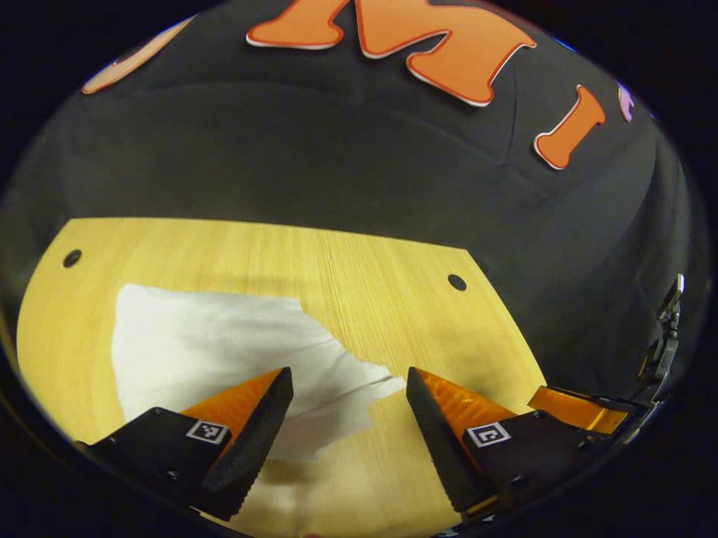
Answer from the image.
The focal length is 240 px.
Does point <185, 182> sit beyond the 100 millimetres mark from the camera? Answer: yes
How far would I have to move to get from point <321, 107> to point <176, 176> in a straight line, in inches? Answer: around 10.3 inches
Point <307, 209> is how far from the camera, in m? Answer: around 0.431 metres
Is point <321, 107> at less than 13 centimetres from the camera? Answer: no
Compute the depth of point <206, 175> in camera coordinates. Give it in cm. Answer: around 30.0 centimetres
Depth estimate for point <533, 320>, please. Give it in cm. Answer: around 65.2 centimetres
